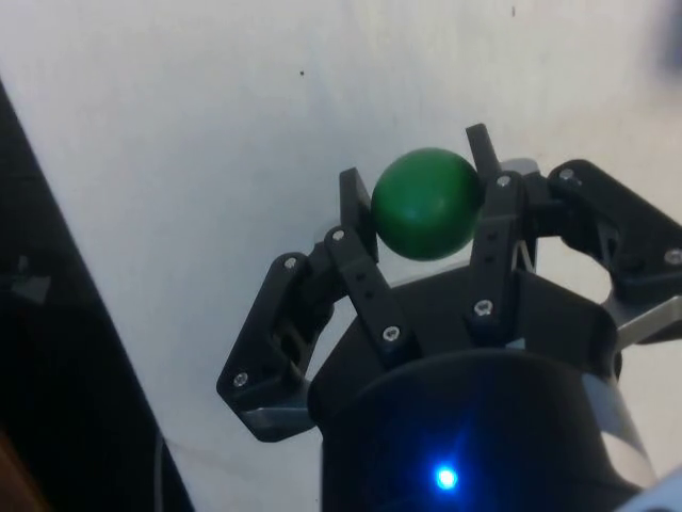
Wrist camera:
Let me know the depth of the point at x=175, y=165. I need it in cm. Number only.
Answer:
39.9
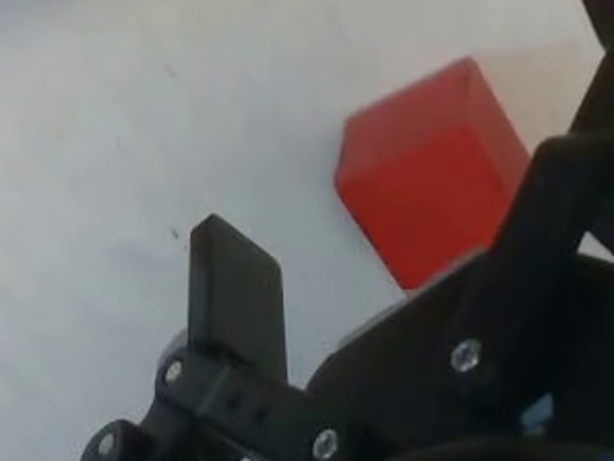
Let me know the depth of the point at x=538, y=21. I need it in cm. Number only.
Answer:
42.2
